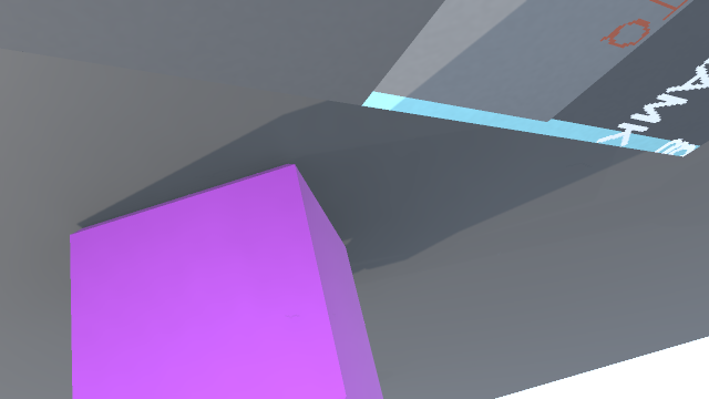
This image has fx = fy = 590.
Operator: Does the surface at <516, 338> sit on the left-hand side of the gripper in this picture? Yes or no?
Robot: no
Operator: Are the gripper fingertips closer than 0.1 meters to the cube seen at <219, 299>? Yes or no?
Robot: yes
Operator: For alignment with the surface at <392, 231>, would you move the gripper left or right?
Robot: right
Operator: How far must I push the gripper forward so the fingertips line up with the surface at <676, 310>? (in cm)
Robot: 9 centimeters
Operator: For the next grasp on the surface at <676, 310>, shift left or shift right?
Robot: right
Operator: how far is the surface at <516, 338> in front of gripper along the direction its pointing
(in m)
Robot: 0.06 meters
